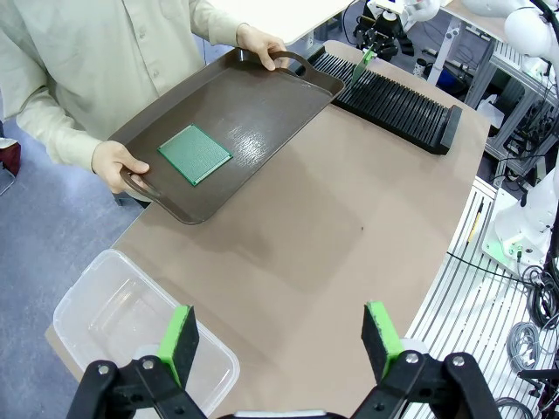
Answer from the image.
Is the point at (147, 45) less than 1 m away from where the picture was taken? -> yes
I'd like to know the distance between the point at (147, 45) and the point at (441, 76). Tell me briefly. -> Estimated: 2.299 m.
How far is the point at (342, 230) from me, looking through this camera? Tell me briefly. -> That's 0.636 m.
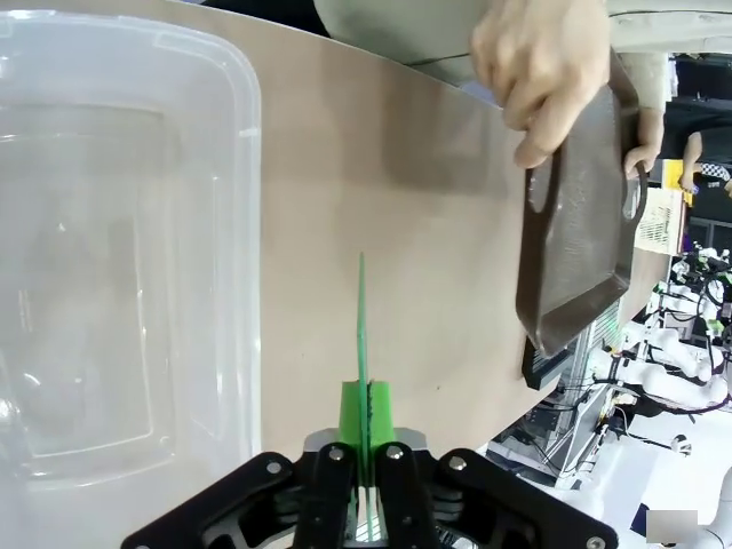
Is the point at (452, 419) less than 1 m away from where the picture was taken? -> yes
I'd like to know the distance between the point at (304, 219) and the point at (172, 404). Tell me briefly. -> Estimated: 0.197 m.
How far is the point at (172, 404) from me, looking through this camera? Tell me briefly. -> That's 0.301 m.
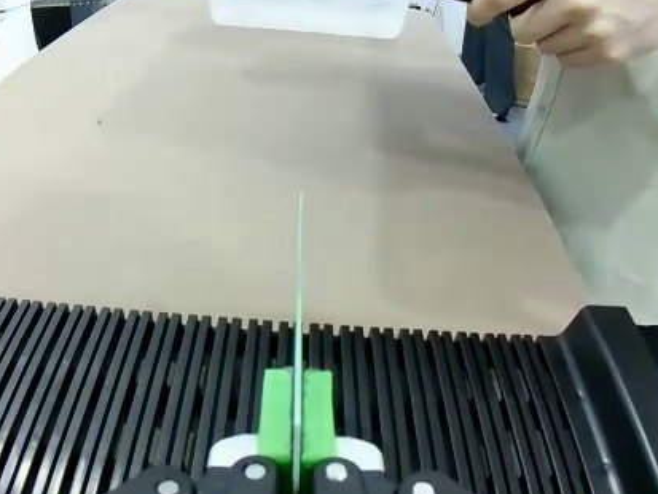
Is the point at (623, 23) less than 0.2 m away from where the picture was taken? -> no
I'd like to know the distance between the point at (421, 101) and the point at (43, 250). Tell me briefly. -> Estimated: 0.441 m.
How far is the point at (139, 129) from me, looking through this camera? Tell me briefly. -> That's 0.507 m.
